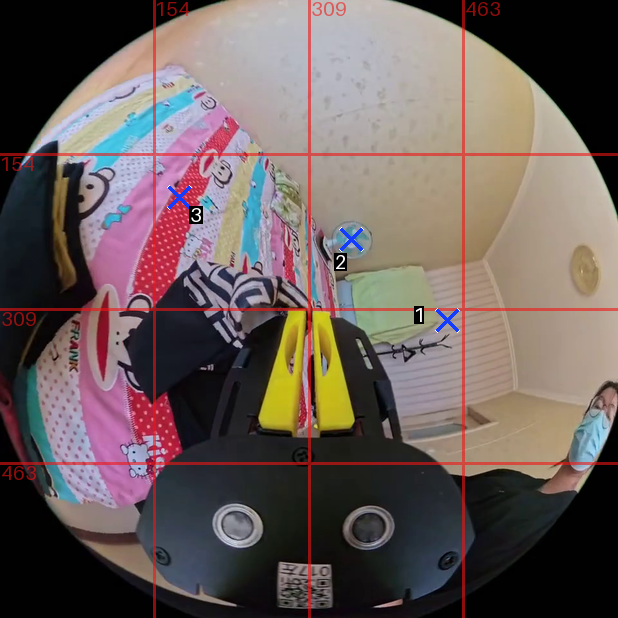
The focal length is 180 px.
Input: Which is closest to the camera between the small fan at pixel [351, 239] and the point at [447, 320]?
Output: small fan at pixel [351, 239]
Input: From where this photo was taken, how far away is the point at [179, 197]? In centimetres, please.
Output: 37
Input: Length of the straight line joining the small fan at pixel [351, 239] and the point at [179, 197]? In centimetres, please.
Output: 124
